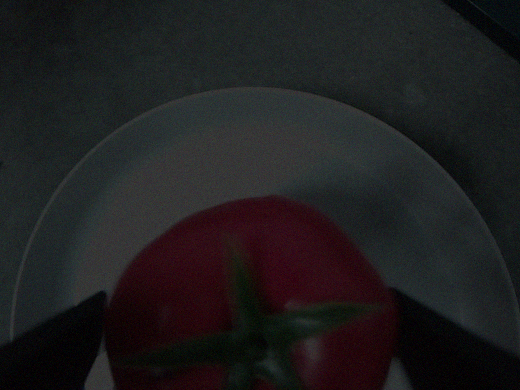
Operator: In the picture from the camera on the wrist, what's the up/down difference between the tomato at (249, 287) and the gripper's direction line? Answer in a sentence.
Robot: You need 2 centimetres up.
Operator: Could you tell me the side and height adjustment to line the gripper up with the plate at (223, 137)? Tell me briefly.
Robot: About 1 centimetre left and 4 centimetres up.
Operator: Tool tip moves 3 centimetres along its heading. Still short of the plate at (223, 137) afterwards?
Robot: yes
